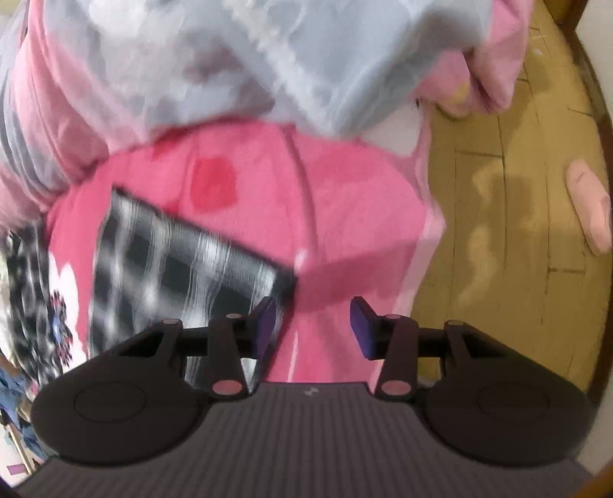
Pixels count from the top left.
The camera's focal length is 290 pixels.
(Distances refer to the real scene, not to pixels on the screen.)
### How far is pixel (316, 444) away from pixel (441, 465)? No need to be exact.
The Euclidean distance from pixel (316, 444) to pixel (441, 465) measures 2 cm.

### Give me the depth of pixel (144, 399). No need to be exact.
Pixel (144, 399) sits 5 cm from the camera.

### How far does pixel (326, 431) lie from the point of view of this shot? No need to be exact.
Pixel (326, 431) sits 5 cm from the camera.

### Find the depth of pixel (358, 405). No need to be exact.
From the viewpoint of this photo, pixel (358, 405) is 5 cm away.

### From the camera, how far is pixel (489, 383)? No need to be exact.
Pixel (489, 383) sits 5 cm from the camera.

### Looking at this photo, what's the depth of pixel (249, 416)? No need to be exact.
Pixel (249, 416) lies at roughly 5 cm from the camera.

